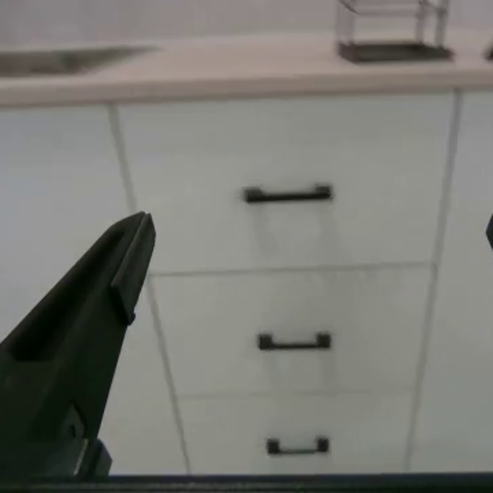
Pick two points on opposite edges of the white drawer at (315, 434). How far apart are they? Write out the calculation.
Actual span: about 35.6 cm
Endpoints: (184, 438), (406, 432)
Span in the image = sqrt((406 - 184)^2 + (438 - 432)^2) = 222 px
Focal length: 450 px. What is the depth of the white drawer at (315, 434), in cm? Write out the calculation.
Depth = focal length * actual span / span in the image = 450 * 35.6 / 222 = 72.2 cm
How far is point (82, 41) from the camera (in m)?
0.965
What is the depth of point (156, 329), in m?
0.619
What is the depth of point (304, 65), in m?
0.523
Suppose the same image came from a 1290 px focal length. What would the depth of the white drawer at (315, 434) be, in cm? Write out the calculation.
Depth = focal length * actual span / span in the image = 1290 * 35.6 / 222 = 206.9 cm
